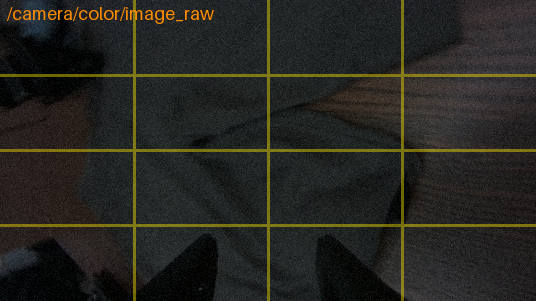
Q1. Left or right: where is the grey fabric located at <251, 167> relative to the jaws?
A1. left

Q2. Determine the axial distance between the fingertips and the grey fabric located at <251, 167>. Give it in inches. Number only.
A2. 5.9

